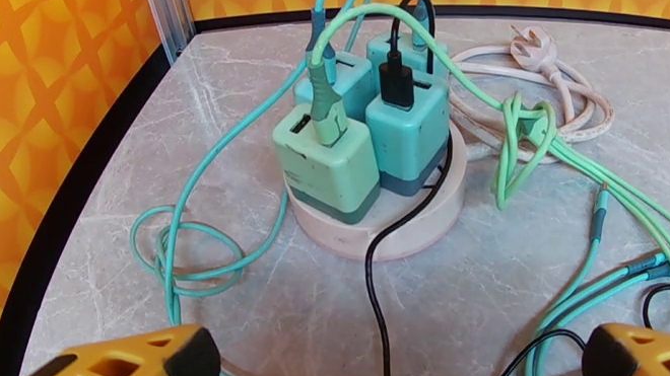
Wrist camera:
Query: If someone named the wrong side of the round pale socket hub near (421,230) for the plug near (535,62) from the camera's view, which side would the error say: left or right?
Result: left
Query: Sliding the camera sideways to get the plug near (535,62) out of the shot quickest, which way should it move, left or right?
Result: left
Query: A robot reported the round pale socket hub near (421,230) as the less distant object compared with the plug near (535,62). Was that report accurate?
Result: yes
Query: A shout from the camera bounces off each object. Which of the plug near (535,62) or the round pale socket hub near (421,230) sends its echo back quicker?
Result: the round pale socket hub
